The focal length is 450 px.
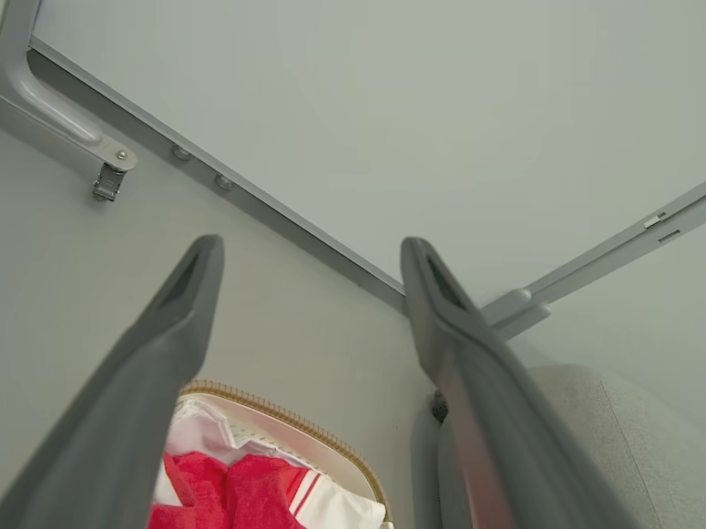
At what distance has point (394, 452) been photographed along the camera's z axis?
76.0 centimetres

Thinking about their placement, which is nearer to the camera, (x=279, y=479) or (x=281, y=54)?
(x=279, y=479)

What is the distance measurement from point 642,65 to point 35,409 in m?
0.832

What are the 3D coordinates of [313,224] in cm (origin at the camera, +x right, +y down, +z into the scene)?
(-7.0, -7.4, 80.2)

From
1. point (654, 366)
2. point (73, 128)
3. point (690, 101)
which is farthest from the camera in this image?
point (654, 366)

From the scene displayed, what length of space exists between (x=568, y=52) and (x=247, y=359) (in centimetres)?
60.1

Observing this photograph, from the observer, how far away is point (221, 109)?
648 millimetres

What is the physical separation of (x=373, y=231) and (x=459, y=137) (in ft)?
0.736

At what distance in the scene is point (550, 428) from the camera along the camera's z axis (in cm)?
6.8

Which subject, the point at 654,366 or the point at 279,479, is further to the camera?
the point at 654,366

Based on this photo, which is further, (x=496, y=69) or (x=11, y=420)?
(x=496, y=69)

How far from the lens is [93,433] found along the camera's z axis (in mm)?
61

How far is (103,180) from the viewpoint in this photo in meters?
0.571

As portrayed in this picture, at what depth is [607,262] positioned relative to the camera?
85.6 cm

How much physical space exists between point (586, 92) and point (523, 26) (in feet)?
0.446

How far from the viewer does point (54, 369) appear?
18.27 inches

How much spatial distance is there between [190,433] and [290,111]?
0.456 m

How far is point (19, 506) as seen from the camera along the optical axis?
52 millimetres

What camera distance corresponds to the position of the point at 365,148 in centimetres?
69.1

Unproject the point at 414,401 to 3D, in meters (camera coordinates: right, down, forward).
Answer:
(0.110, 0.250, 0.859)

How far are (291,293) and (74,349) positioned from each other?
0.370 m

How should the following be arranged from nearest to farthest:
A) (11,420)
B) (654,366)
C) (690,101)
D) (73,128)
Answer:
(11,420) < (73,128) < (690,101) < (654,366)

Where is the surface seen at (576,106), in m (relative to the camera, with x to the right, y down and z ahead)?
(0.310, -0.222, 0.637)
